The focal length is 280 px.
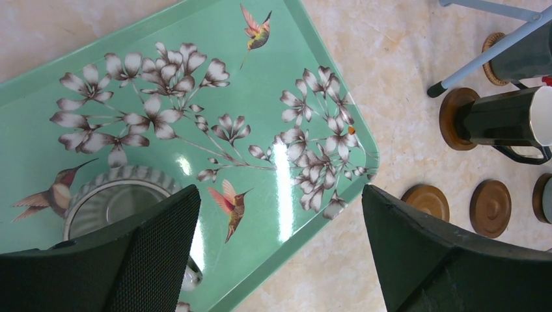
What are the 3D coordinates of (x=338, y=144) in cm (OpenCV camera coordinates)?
(7.9, -1.6, 38.5)

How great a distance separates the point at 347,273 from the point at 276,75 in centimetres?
29.1

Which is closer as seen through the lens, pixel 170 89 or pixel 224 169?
pixel 170 89

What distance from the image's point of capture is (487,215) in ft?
1.698

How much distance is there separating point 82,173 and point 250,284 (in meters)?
0.214

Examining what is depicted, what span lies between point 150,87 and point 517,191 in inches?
27.33

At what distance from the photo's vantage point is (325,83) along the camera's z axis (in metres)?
0.375

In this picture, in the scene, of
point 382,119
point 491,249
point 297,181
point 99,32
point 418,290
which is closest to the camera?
point 491,249

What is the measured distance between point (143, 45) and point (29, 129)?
129 mm

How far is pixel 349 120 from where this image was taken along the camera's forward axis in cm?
39.0

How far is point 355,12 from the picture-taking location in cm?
39.8

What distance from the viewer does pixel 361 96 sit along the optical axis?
0.405 meters

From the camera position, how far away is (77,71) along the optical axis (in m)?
0.265

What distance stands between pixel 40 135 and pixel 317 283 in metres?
0.356

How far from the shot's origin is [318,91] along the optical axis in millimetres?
371

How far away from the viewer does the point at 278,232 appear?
0.353 m

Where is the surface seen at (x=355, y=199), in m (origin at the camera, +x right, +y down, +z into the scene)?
(0.100, 0.058, 0.379)

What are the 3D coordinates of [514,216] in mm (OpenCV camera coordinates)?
(476, 124, 565)

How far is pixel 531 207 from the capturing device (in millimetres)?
588

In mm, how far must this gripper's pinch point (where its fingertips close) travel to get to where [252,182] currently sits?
191

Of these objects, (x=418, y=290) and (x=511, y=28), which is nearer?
(x=418, y=290)

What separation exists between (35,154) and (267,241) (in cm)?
25.2

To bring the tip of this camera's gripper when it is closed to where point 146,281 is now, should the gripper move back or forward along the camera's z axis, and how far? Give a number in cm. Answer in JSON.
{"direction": "back", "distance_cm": 5.9}

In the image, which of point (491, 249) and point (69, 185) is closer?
point (491, 249)

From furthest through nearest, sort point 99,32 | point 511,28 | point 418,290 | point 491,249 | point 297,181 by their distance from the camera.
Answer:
1. point 511,28
2. point 297,181
3. point 99,32
4. point 418,290
5. point 491,249

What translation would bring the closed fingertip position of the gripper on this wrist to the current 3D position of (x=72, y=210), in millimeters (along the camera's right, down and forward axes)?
(-150, 20, 52)

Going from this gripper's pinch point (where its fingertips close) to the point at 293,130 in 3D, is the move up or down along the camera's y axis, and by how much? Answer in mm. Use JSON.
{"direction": "up", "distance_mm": 51}
